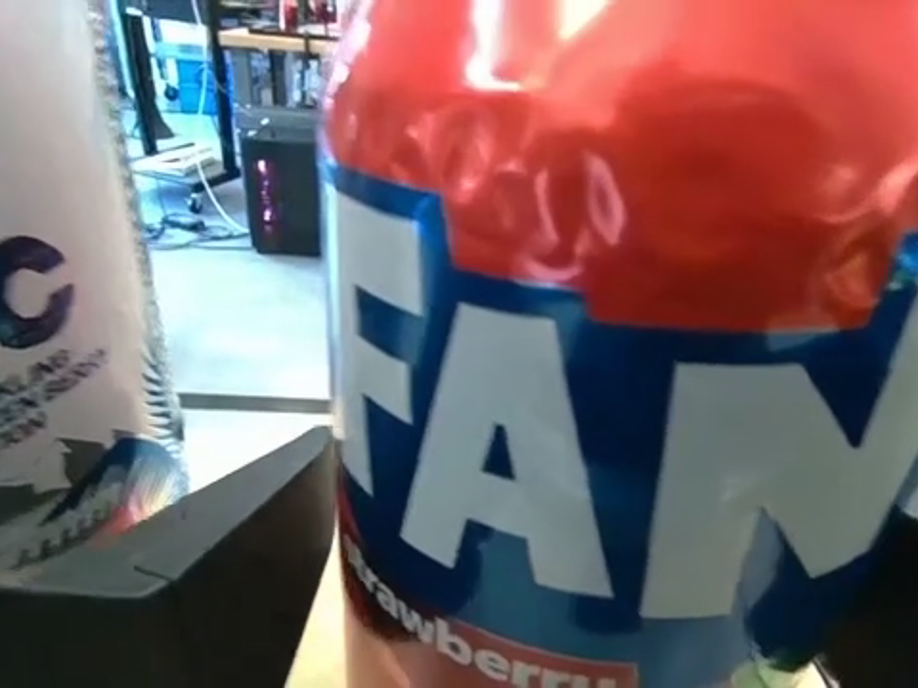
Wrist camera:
Which direction, left or right as seen in the image, should the red canned beverage @ [700, 209] be nudged to get it closer to the white can @ [29, 432]?
[A] right [B] left
B
Splitting the image with a vertical line between the white can @ [29, 432] and the red canned beverage @ [700, 209], is the white can @ [29, 432] in the left or right part?
[A] right [B] left
B
If the white can @ [29, 432] and the red canned beverage @ [700, 209] were slid sideways until both sat on one line of sight from the camera, which would be hidden behind the other, the white can @ [29, 432] or the red canned beverage @ [700, 209]?
[A] the red canned beverage [B] the white can
B
Compared with the white can @ [29, 432], does the red canned beverage @ [700, 209] have more room between it and the photo's bottom edge?
[A] no [B] yes
B
If objects were handed over in order from the top of the image to the bottom, which of the white can @ [29, 432] or the red canned beverage @ [700, 209] would be handed over first?
[A] the white can [B] the red canned beverage
B
